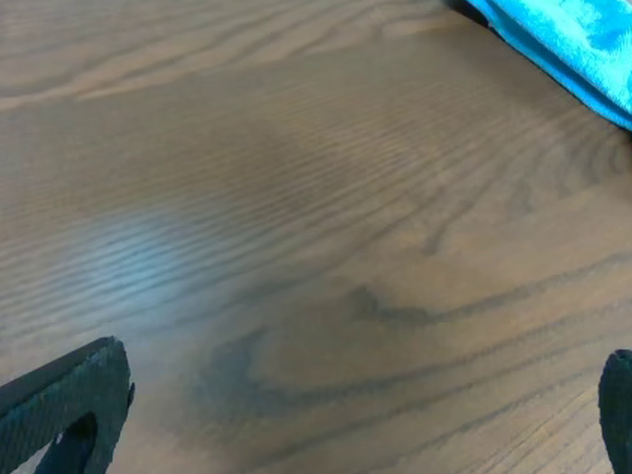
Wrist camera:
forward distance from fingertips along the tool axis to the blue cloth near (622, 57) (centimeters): 31
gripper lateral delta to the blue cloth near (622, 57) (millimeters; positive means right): 196
